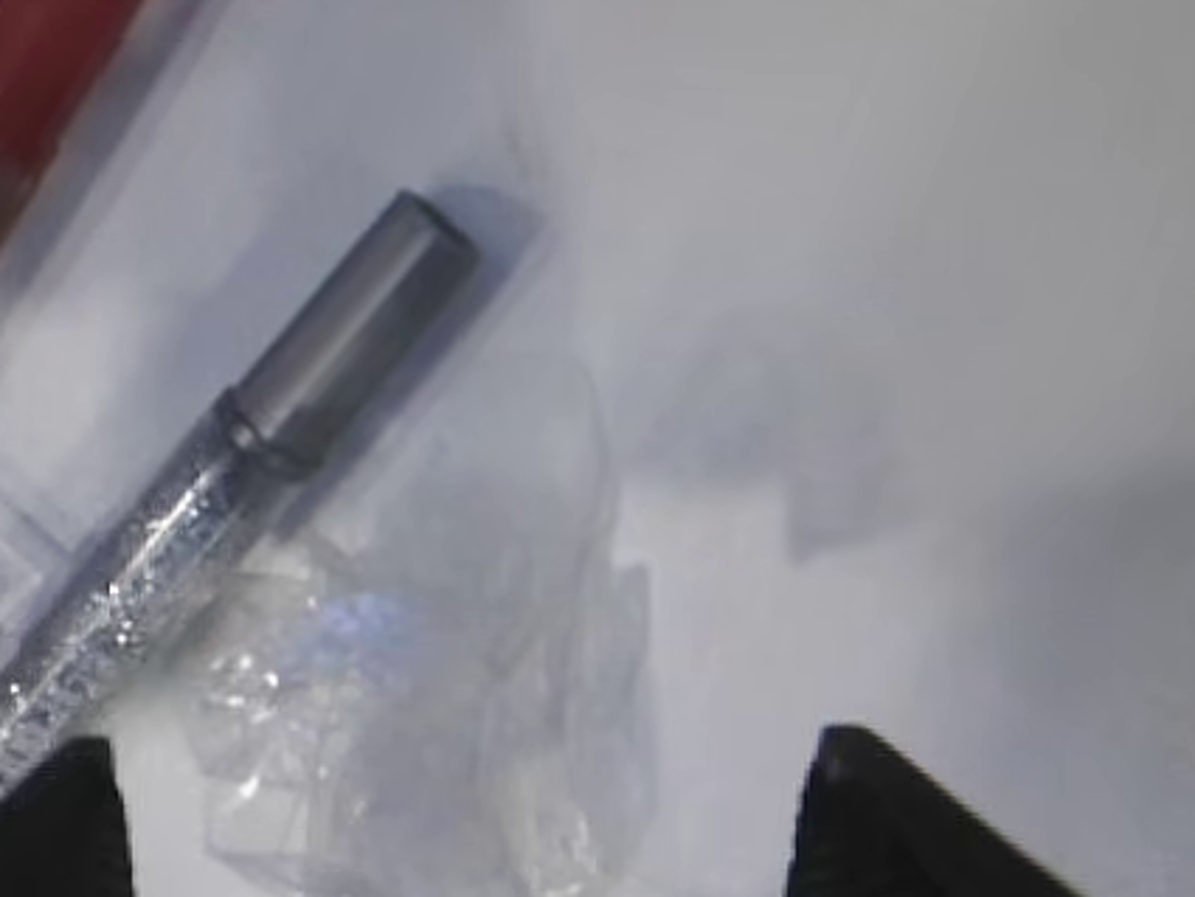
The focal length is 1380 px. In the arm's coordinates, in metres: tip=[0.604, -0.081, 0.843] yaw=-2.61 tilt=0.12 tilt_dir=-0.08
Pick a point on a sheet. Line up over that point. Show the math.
Sheet: at (409, 707)
Going straight down, the gripper lands at: (485, 554)
Gap right in the image ~ -0.009 m
Gap up in the image ~ -0.020 m
Image right, in the arm's axes = (cos(yaw), sin(yaw)) = (cos(-2.61), sin(-2.61)) = (-0.862, -0.507)
Image up, in the arm's axes = (-sin(yaw), cos(yaw)) = (0.507, -0.862)
Move = gap right * image right + gap up * image up = -0.009 * (-0.862, -0.507) + (-0.020) * (0.507, -0.862) = (-0.002, 0.022) m
Target = tip + move = (0.604, -0.081) + (-0.002, 0.022) = (0.602, -0.059) m
Distance to move = sqrt((-0.002)**2 + 0.022**2) = 0.022 m
Lined up to begin with (within 0.02 m)? 0.022 >= 0.02, so no
